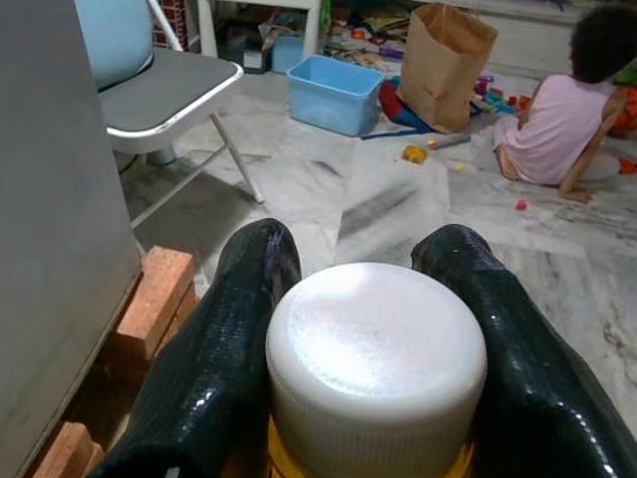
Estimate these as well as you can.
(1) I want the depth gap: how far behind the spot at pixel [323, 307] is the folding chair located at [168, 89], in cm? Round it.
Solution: around 88 centimetres
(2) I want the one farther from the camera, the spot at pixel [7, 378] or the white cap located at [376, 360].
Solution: the spot at pixel [7, 378]
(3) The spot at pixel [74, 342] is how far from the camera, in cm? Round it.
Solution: around 67 centimetres
